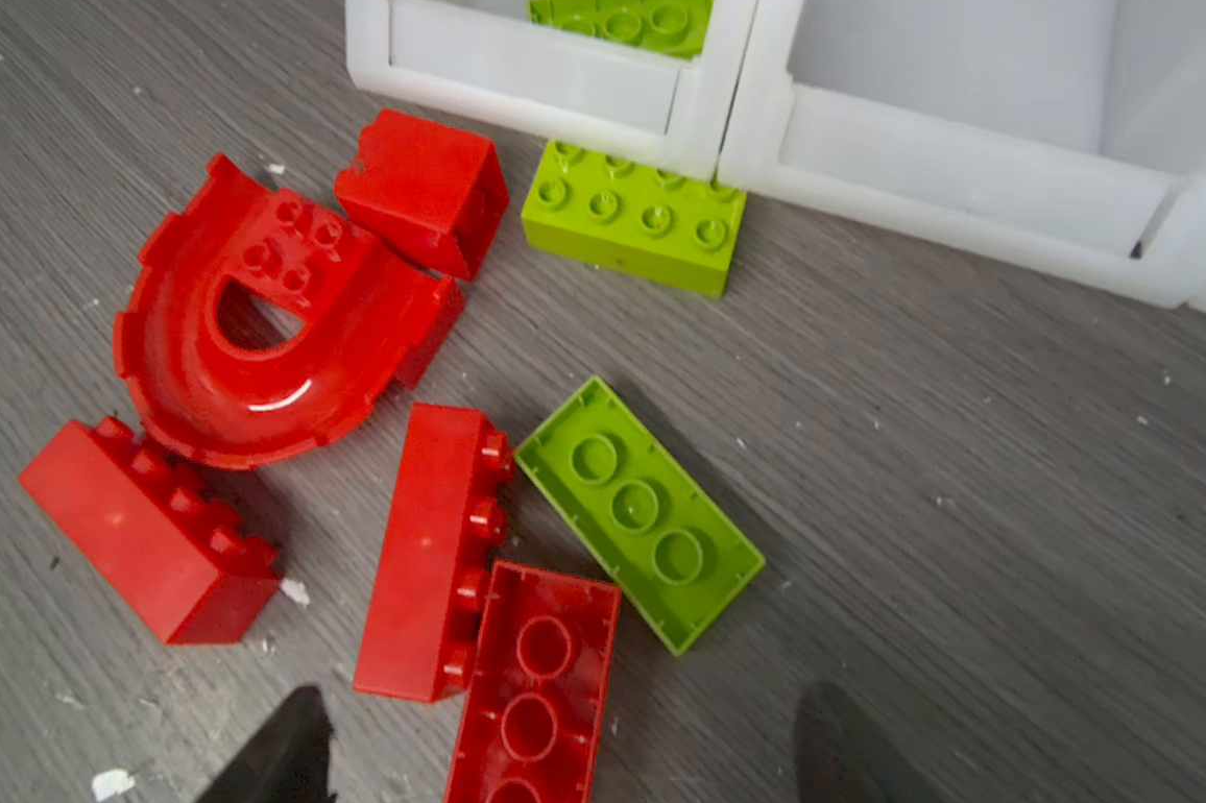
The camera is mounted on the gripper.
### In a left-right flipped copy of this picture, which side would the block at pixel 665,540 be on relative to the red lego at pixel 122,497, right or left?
Left

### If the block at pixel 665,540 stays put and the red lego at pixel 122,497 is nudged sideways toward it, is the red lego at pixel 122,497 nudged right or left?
Right

